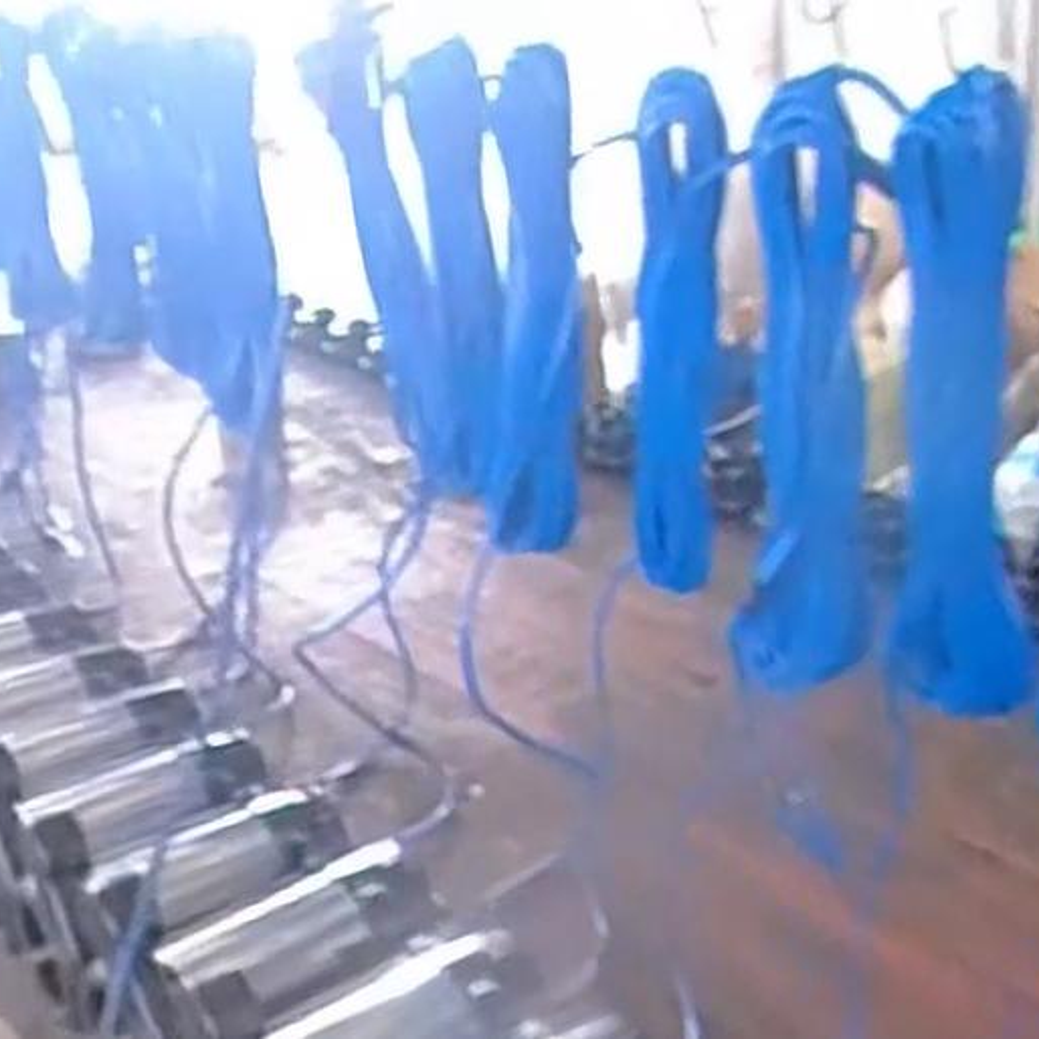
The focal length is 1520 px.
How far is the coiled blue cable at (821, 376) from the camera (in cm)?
89.2
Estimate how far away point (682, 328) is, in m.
0.94
